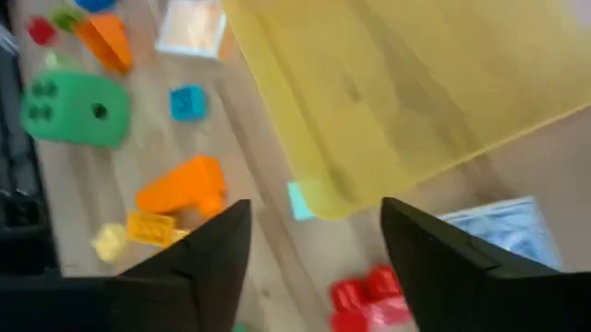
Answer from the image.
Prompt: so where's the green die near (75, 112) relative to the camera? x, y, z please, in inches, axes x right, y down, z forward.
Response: (-9.5, -2.3, 13.0)

